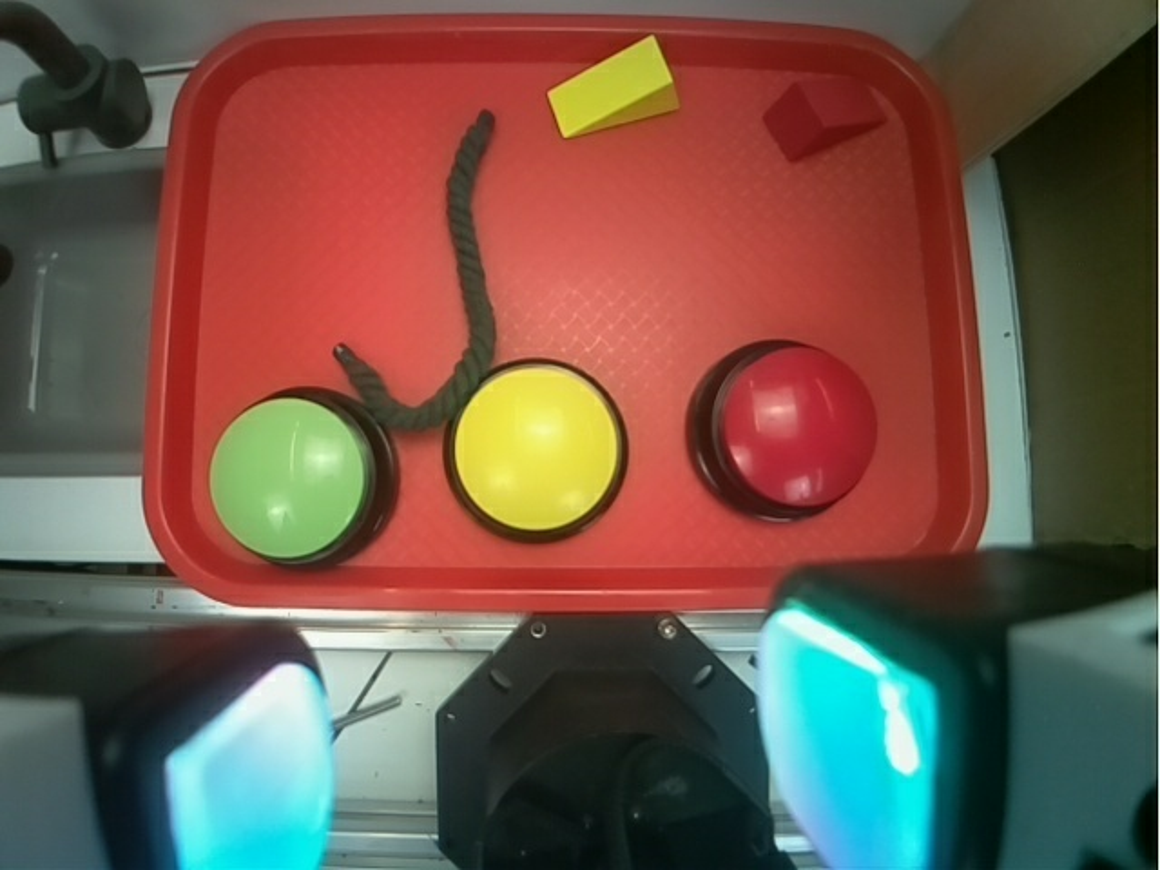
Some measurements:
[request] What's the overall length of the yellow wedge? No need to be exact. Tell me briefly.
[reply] It's 6 cm long.
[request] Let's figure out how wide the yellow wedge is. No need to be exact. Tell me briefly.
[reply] Roughly 3 cm.
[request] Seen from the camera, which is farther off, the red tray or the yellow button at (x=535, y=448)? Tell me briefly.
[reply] The red tray is more distant.
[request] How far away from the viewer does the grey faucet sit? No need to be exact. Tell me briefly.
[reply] Estimated at 26 cm.
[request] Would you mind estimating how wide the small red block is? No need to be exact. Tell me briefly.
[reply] The small red block: about 3 cm.
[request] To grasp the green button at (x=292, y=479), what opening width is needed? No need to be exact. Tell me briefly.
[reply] Probably around 7 cm.
